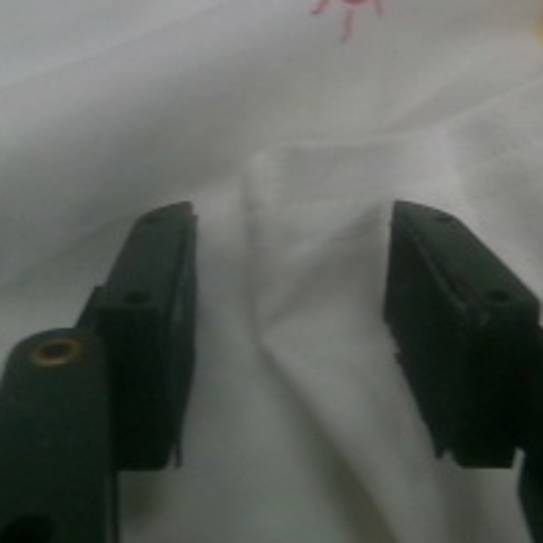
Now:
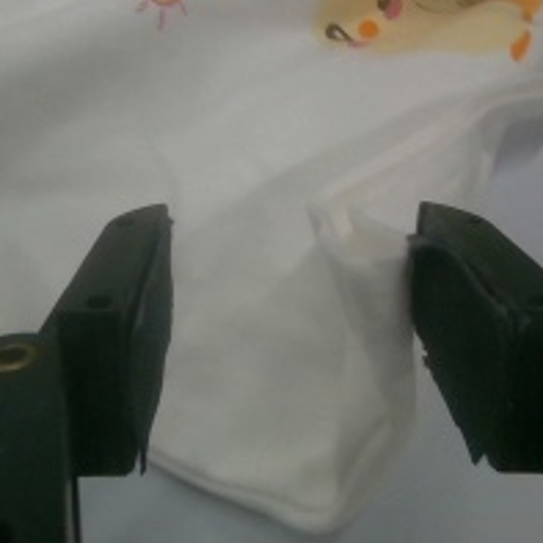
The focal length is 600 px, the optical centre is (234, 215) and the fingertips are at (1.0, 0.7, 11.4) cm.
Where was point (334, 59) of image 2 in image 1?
out of view
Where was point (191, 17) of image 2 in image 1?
[387, 20]
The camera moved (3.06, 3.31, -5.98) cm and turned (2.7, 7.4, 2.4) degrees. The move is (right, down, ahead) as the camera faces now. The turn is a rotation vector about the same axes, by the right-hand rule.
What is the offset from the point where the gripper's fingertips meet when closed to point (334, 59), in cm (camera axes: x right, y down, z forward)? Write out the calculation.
In image 1: out of view, so can't triangulate
Depth by eye ~ 21.9 cm
Right of the camera = (x - centre x) * depth / focal length = (334 - 234) * 21.9 / 600 = 3.6 cm
Down from the camera = (y - centre y) * depth / focal length = (59 - 215) * 21.9 / 600 = -5.7 cm
From the fingertips = (right, down, depth) - fingertips = (3.6, -5.7, 21.9) - (1.0, 0.7, 11.4) = (2.6, -6.4, 10.5) cm
Would closing now pinch that exact spot? no
